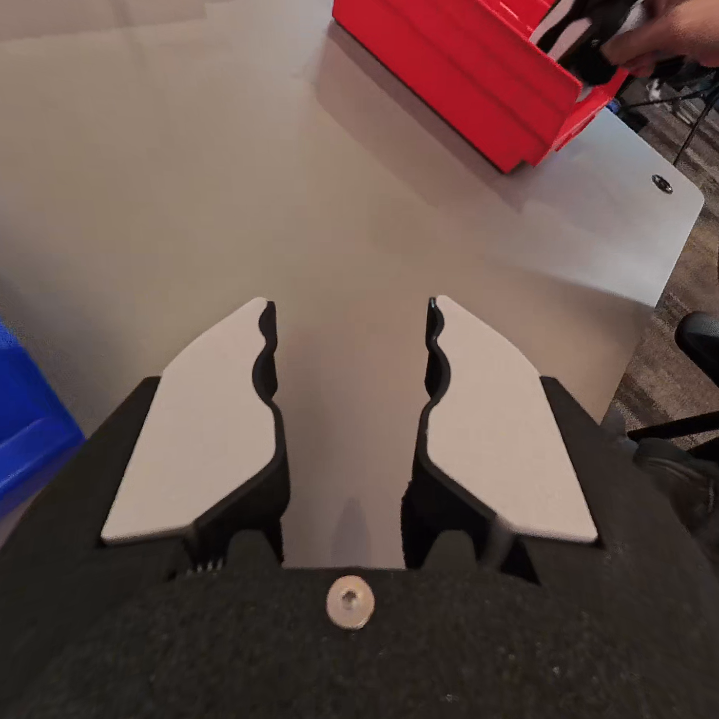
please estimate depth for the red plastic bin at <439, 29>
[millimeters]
340 mm.
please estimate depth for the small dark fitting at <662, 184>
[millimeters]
523 mm.
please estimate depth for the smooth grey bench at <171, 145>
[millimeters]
271 mm.
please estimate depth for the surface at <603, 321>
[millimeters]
361 mm.
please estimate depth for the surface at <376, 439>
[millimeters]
242 mm.
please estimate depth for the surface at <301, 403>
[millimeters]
234 mm.
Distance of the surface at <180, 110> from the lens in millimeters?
285 mm.
